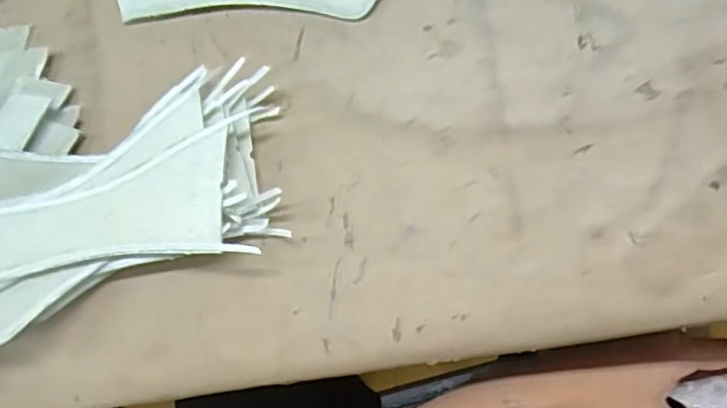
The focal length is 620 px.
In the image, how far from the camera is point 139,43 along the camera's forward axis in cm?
35.4

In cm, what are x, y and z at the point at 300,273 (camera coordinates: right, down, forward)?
(-3.3, 3.7, 32.7)

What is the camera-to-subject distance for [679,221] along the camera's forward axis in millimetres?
299

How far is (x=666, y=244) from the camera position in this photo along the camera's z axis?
29.9cm

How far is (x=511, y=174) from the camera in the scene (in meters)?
0.314

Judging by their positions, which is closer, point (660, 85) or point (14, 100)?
point (660, 85)

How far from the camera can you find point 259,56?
34.1cm

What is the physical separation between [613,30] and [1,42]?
1.109ft

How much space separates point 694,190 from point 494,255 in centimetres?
9.9

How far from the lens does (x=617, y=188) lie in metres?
0.305

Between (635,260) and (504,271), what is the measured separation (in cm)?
6.2

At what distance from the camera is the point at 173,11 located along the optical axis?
35.2 cm

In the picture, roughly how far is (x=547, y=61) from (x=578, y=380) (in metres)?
0.176

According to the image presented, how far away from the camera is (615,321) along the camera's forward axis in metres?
0.301

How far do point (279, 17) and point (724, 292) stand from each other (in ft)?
0.873

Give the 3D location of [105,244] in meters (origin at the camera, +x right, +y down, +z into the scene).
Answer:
(-0.134, 0.021, 0.320)

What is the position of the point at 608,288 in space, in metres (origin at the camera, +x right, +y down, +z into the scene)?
(0.119, 0.041, 0.301)

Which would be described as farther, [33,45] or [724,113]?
[33,45]

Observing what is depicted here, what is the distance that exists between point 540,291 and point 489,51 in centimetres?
12.5

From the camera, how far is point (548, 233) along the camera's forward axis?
1.011ft

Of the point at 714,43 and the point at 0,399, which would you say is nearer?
the point at 714,43
